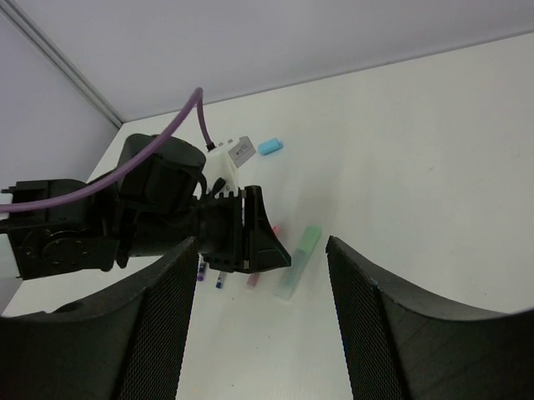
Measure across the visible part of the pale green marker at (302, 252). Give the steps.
Real size ≈ 11.9 cm
Opposite edges: (280, 298), (316, 225)
Size in the image = √((316 - 280)² + (298 - 225)²) = 81 px
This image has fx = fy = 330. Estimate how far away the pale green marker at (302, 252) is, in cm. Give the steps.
Distance = focal length × real size / size in the image = 330 × 11.9 / 81 = 48.5 cm
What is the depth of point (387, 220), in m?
0.45
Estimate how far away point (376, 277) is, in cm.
9.8
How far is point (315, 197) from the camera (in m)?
0.52
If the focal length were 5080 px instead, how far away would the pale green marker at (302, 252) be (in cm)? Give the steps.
Distance = focal length × real size / size in the image = 5080 × 11.9 / 81 = 746.3 cm
